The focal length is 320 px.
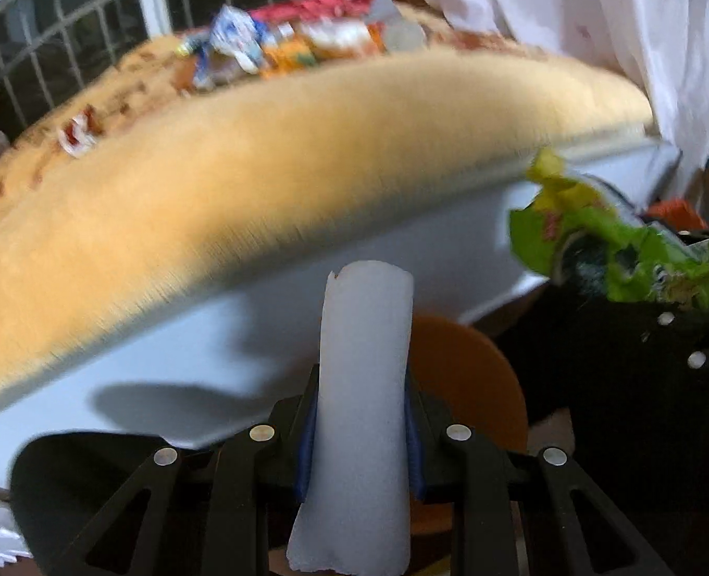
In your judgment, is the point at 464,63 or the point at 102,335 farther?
the point at 464,63

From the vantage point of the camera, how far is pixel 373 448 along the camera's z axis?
0.271 feet

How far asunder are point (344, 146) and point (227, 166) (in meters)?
0.06

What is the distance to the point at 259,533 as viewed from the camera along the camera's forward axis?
4.6 centimetres

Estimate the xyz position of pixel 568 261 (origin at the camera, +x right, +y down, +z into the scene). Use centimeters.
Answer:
(9.3, -1.2, 11.7)

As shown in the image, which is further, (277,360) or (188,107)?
(277,360)

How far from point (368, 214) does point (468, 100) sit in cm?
10.5

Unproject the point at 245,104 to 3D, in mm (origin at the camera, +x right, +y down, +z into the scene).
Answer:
(-69, -116, 171)

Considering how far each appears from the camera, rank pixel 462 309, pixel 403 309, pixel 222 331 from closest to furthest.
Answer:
1. pixel 403 309
2. pixel 222 331
3. pixel 462 309

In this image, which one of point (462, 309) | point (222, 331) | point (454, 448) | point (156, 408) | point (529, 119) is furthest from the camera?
point (462, 309)

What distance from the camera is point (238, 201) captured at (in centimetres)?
14.4

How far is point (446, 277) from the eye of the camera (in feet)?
1.25

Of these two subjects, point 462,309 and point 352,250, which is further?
point 462,309

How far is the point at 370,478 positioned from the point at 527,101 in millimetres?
260

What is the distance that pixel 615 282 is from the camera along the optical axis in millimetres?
105

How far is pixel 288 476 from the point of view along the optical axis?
0.07 meters

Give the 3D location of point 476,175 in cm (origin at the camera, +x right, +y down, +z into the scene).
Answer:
(8.9, -8.3, 21.4)

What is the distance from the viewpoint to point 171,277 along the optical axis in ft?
0.47

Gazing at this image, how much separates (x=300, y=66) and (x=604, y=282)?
0.28 meters

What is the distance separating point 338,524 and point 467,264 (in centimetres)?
35.7

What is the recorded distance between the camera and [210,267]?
0.15m

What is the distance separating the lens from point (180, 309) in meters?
0.18

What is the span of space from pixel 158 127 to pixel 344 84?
0.13 meters
